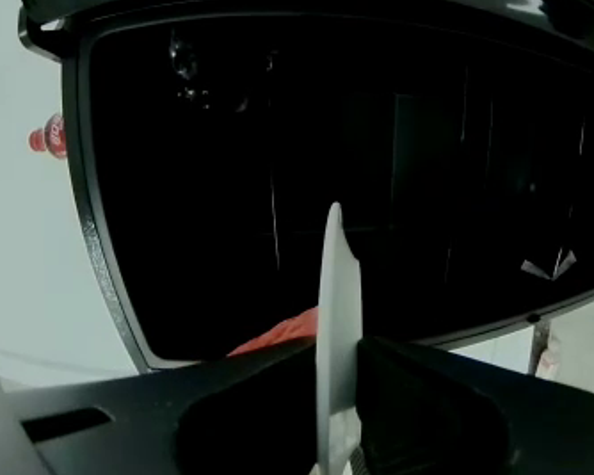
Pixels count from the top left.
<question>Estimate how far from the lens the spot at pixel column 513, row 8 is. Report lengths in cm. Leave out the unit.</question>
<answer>11.3</answer>
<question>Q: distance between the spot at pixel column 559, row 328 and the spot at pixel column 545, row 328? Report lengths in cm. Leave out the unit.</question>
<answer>5.2</answer>
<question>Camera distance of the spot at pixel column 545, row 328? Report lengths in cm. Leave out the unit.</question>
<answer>70.3</answer>
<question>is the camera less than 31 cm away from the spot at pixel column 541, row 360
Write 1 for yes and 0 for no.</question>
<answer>0</answer>
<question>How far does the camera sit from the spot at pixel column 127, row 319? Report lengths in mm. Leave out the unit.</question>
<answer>267</answer>
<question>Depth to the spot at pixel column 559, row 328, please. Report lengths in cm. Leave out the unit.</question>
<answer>66.1</answer>
